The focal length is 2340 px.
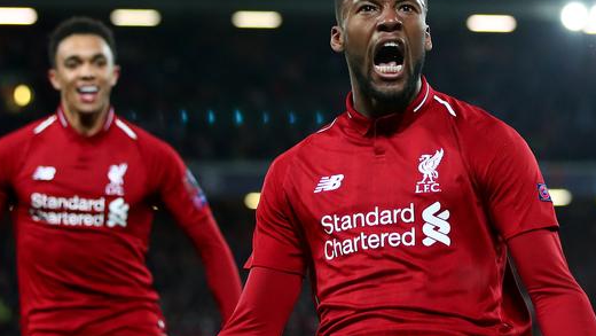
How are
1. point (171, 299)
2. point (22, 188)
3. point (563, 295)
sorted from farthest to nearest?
point (171, 299) > point (22, 188) > point (563, 295)

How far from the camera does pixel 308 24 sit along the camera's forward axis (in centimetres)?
3915

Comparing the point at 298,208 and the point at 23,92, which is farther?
the point at 23,92

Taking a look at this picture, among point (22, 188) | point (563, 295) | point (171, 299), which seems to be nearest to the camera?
point (563, 295)

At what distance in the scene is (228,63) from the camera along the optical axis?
37984 millimetres

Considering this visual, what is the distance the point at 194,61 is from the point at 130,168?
28.3 metres

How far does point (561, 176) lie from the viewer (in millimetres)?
36094

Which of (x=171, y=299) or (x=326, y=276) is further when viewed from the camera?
(x=171, y=299)

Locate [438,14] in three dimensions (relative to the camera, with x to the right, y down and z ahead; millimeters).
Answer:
(2260, -2473, 37723)

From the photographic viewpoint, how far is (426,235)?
18.1ft

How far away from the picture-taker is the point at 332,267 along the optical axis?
576cm

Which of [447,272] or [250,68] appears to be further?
[250,68]

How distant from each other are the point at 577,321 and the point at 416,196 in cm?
73

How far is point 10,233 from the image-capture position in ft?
122

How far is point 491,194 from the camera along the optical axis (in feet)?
18.0

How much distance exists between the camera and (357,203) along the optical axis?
5.75 metres

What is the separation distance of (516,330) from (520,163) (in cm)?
44

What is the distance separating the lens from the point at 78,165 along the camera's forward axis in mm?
9798

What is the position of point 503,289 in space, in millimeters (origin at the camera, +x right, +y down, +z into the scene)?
(504, 298, 5744)

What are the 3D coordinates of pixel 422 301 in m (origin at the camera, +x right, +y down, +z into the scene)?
(0.29, 0.31, 5.41)

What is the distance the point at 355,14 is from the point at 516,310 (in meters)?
0.85

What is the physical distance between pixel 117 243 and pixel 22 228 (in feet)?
1.43

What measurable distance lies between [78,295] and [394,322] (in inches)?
155
